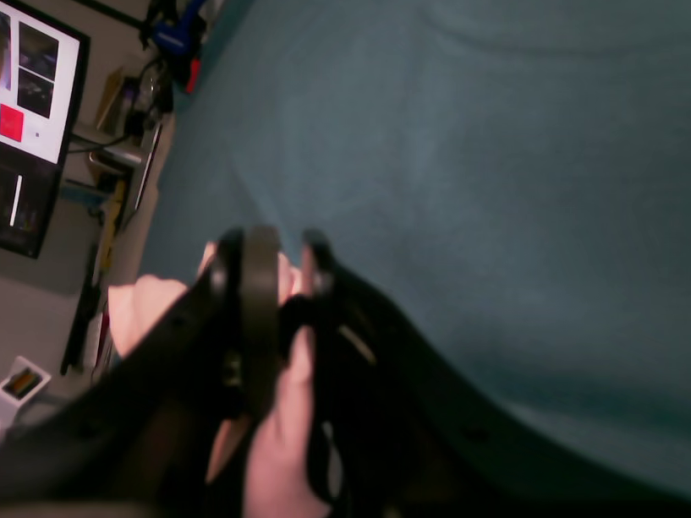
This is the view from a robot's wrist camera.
[INFO] real distance the point at (x=665, y=454) to the point at (x=638, y=330) (centimetres): 2.6
[INFO] more remote of the point at (x=638, y=330) and the point at (x=506, y=328): point at (x=506, y=328)
[INFO] the point at (x=648, y=415) depth (centimetres): 10.7
[INFO] dist the point at (x=648, y=415) to the point at (x=653, y=335) (centimetres): 1.7
